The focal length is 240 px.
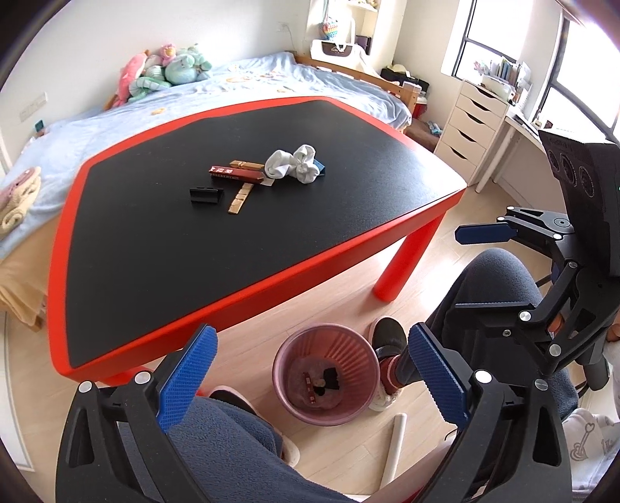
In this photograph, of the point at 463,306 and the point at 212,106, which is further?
the point at 212,106

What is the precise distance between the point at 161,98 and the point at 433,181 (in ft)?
3.929

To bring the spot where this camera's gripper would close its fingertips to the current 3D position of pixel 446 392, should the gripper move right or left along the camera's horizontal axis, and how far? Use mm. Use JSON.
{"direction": "right", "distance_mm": 48}

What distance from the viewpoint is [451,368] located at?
69mm

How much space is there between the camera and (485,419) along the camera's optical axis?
43mm

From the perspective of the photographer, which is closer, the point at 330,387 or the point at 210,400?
the point at 210,400

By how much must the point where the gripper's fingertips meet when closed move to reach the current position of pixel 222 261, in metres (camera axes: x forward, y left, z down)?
(0.096, 0.090, -0.036)

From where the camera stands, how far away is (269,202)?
0.928 ft

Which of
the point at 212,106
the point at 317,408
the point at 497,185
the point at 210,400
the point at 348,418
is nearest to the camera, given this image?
the point at 210,400

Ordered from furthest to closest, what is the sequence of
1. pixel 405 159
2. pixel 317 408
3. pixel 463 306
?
1. pixel 317 408
2. pixel 405 159
3. pixel 463 306

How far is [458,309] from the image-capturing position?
4.54 inches

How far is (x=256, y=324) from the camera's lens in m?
0.668

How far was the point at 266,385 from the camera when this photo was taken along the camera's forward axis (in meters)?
0.569

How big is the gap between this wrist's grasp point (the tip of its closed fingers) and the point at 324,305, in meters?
0.608

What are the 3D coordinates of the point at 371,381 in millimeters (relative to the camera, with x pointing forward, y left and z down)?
(431, -117, 241)

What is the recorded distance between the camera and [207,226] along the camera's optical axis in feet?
0.821

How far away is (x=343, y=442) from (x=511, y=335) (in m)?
0.595

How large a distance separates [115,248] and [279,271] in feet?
0.692

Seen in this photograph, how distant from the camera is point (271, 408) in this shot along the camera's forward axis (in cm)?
53.1

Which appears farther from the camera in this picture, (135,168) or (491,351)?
(135,168)

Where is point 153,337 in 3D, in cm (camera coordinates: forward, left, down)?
(17.2, 14.4, 6.8)

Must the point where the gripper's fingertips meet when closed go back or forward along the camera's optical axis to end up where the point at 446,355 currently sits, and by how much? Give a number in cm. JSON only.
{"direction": "back", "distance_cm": 5.4}

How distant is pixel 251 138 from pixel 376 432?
0.756 meters

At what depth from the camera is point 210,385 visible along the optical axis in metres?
0.541

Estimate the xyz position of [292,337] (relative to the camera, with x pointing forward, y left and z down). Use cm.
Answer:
(45.2, 4.0, 14.8)

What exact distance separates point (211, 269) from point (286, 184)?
156 millimetres

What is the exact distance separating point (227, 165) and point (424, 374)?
0.355 meters
